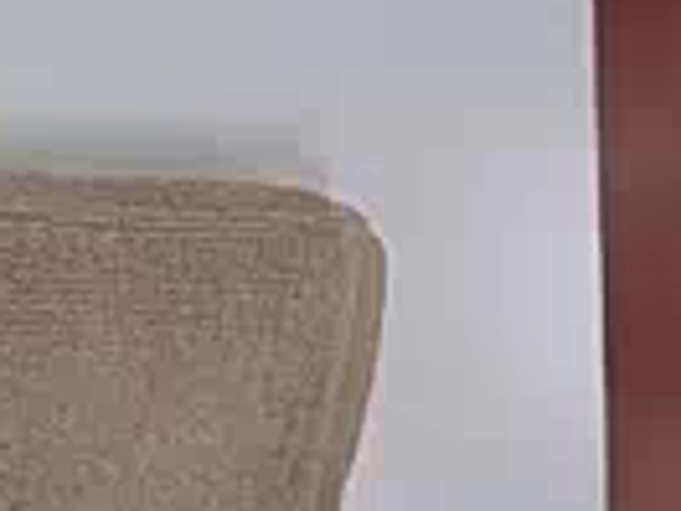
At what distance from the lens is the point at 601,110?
7.582 feet

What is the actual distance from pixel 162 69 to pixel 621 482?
2.391m

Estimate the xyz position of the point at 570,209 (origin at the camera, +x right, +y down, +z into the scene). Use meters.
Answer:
(0.089, -0.018, 0.453)

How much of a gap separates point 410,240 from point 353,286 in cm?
5.3

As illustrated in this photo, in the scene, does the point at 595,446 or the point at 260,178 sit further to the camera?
the point at 595,446

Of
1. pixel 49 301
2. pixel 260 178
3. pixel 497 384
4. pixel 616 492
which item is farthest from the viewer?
pixel 616 492

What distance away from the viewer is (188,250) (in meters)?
0.285

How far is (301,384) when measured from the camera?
318mm

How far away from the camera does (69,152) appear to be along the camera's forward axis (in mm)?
268

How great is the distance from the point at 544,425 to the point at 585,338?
44 millimetres

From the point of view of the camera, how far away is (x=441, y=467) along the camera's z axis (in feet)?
1.309

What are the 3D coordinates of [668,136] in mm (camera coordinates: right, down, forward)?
(726, -266, 2586)

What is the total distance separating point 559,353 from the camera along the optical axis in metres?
0.455

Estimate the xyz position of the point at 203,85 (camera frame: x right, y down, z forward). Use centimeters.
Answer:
(-3.8, -4.6, 30.1)

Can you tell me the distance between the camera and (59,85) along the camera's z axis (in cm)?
26.4

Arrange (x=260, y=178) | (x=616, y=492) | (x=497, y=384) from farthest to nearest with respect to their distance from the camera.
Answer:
(x=616, y=492) > (x=497, y=384) > (x=260, y=178)

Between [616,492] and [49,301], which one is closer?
[49,301]

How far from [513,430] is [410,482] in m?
0.064

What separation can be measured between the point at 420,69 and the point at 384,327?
0.281 ft

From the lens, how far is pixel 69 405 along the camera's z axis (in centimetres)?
26.3

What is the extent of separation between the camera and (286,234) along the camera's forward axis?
12.12 inches

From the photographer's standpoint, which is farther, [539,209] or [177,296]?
[539,209]

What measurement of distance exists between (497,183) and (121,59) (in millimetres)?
176
